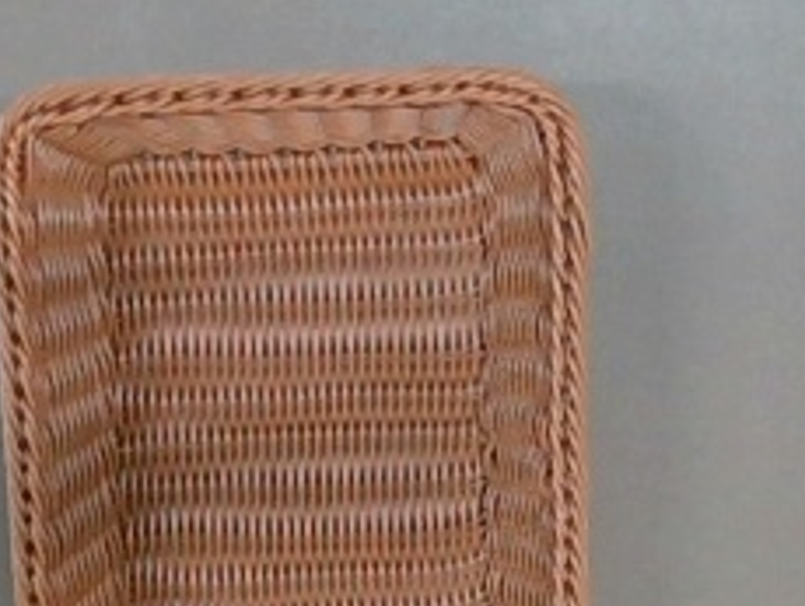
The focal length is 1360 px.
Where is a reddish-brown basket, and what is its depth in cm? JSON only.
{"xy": [288, 295], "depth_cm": 61.7}
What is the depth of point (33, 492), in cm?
57.3
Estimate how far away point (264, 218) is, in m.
0.611
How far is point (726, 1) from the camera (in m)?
0.602
